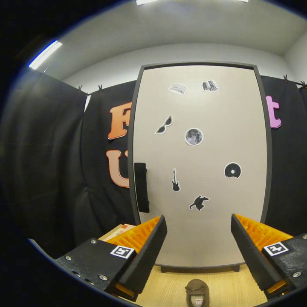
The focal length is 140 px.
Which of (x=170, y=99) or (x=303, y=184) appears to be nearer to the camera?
(x=170, y=99)

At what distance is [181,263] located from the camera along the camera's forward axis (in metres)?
0.33

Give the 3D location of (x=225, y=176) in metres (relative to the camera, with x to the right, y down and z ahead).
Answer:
(0.169, 0.064, 0.294)

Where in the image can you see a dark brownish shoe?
(198, 292)

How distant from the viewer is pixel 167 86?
0.35 m

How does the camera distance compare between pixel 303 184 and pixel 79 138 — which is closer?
pixel 303 184

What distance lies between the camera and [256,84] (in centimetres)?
27.0

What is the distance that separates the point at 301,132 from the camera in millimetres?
496

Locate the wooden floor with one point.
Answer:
[172, 289]

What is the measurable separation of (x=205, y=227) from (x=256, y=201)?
6.38 inches

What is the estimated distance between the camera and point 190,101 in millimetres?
330

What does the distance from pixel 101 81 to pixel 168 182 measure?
1.41 m

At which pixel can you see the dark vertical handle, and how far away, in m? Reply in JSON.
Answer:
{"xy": [140, 187], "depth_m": 0.333}

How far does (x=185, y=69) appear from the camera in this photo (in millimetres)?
338

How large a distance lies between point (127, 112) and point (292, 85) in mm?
1314

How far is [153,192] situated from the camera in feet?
1.16

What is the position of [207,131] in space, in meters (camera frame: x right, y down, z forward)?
(0.126, -0.062, 0.312)

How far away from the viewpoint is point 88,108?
1191 mm

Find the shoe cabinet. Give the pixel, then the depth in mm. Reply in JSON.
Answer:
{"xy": [261, 127], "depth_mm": 266}

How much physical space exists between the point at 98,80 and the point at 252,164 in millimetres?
1568
